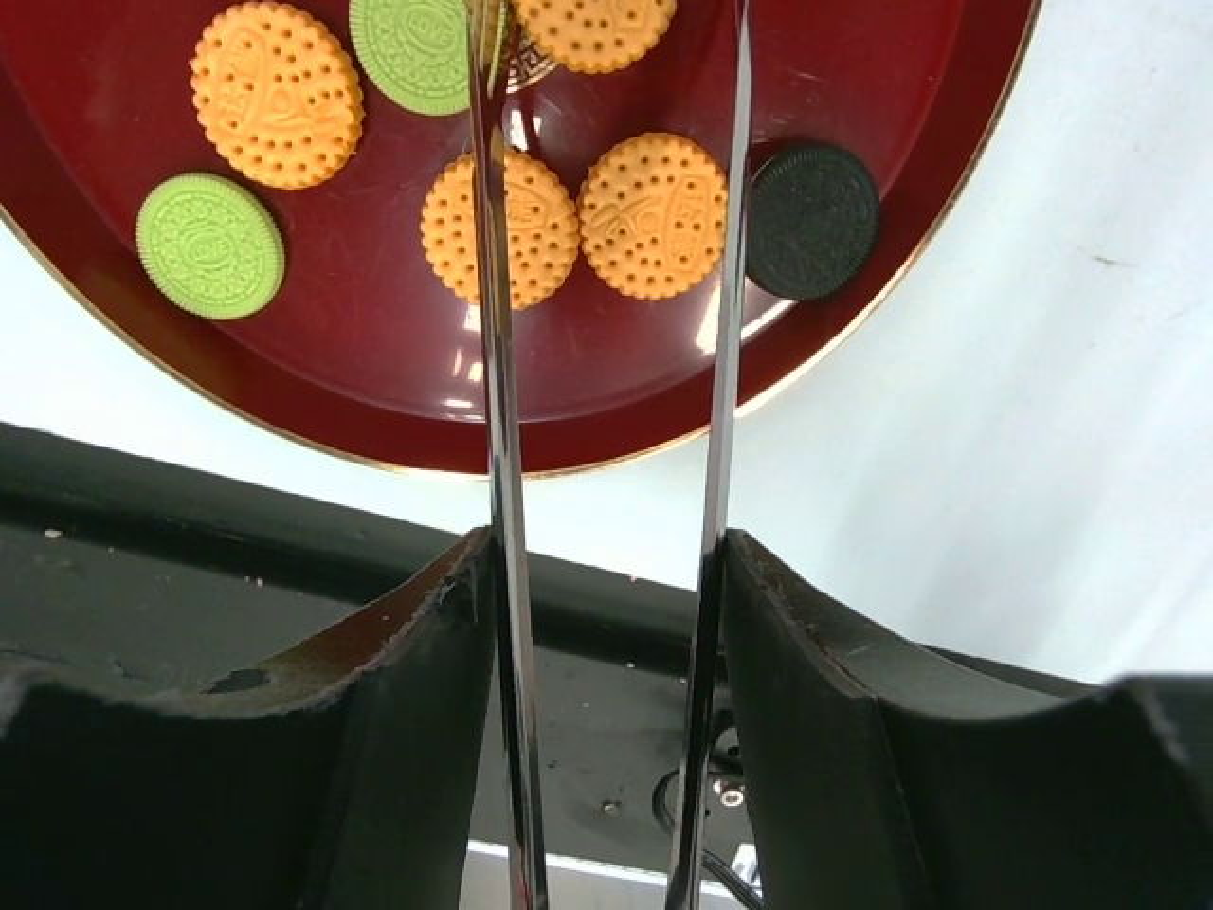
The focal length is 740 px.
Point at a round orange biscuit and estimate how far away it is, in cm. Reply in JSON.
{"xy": [275, 80], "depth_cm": 20.6}
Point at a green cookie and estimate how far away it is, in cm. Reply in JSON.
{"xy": [213, 254], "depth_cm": 22.9}
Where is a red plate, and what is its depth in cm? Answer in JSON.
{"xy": [361, 361], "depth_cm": 25.0}
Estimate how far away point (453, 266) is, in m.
0.228
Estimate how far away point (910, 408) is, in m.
0.265
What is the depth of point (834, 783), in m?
0.070
